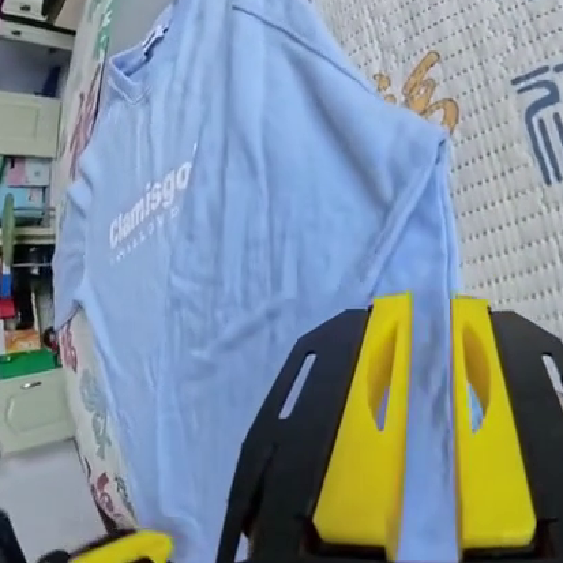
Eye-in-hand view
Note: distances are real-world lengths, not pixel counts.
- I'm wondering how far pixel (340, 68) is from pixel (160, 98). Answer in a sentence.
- I'd say 33.3cm.
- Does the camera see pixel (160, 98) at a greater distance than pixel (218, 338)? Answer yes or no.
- Yes.
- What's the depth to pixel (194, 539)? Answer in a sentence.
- I'd estimate 50.3cm.
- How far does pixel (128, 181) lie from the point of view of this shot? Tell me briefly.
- Estimated at 59.1cm.
